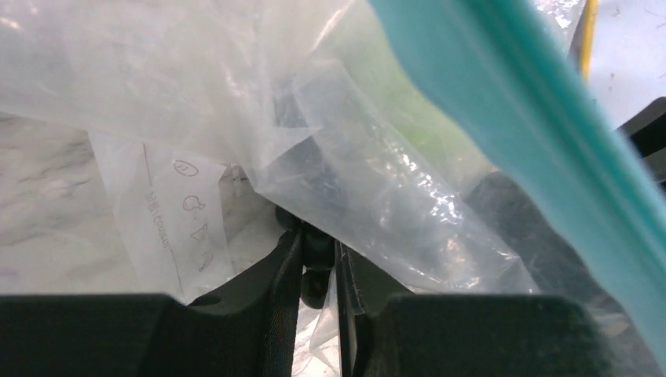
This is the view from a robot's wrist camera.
What is the distance between the camera and pixel (16,248)? Round it. Spell it out.

Eleven centimetres.

What is the depth value of pixel (100,264)? Round it. Spell it out.

Thirteen centimetres.

Pixel (16,248) from pixel (610,108), distance? Round it. Spell it out.

Forty-one centimetres.

